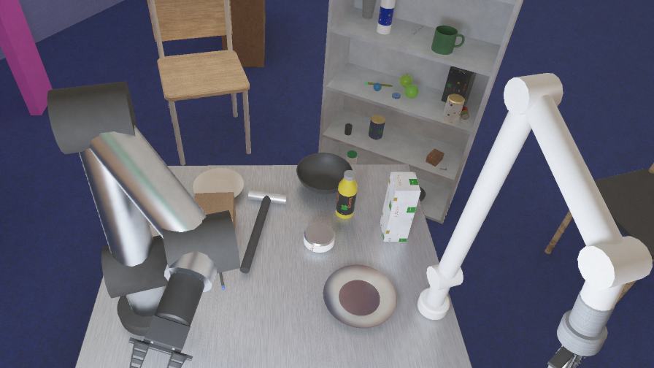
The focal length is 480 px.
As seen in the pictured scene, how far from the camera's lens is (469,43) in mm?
2080

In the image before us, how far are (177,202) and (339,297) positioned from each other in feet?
1.705

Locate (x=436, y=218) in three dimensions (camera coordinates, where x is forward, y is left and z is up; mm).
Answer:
(2522, -576, -183)

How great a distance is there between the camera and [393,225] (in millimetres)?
1271

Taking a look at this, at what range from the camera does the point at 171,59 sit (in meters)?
2.655

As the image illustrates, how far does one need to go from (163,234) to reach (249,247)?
44.5 cm

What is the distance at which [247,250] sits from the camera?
1235mm

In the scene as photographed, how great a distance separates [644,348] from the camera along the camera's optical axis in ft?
6.785

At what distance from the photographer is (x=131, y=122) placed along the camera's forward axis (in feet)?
2.612

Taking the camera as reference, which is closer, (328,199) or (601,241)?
(601,241)

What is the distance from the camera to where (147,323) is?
105.8cm

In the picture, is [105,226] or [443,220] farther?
[443,220]

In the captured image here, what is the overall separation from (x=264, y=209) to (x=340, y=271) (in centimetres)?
28.9

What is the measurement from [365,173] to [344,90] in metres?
0.871

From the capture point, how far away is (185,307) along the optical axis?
0.763 metres

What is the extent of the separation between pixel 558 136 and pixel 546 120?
0.093 ft

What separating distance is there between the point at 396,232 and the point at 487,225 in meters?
1.408

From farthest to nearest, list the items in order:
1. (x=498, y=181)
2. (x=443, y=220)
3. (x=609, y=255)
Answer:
(x=443, y=220), (x=498, y=181), (x=609, y=255)

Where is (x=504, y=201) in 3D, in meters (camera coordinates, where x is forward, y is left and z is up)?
(2.678, -0.997, -0.096)

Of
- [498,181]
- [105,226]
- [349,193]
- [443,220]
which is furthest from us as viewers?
[443,220]

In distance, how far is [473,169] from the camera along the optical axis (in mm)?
2861

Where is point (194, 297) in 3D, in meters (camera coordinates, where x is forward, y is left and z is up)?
(0.783, 0.217, -0.186)
